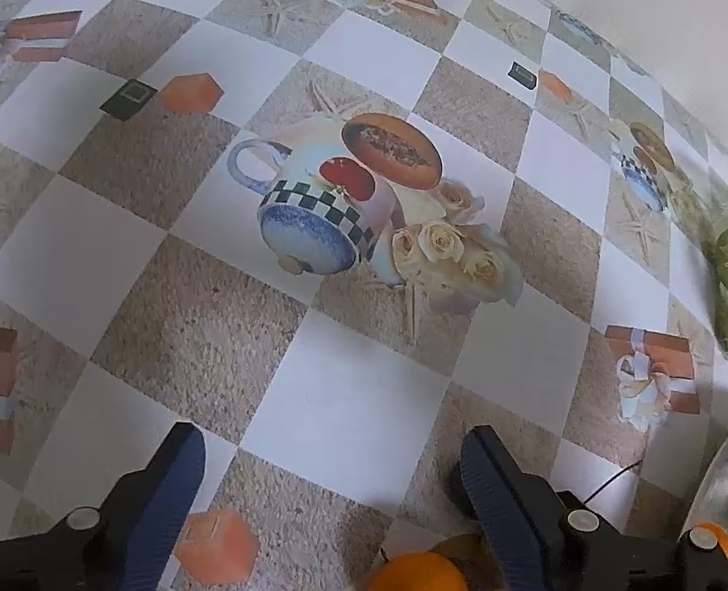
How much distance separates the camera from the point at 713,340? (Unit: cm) roughly 25.5 cm
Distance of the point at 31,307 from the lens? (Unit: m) roughly 0.145 m
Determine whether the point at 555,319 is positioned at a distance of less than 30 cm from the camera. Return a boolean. true
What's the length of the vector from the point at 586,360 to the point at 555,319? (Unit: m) roughly 0.028 m
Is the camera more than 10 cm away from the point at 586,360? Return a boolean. true
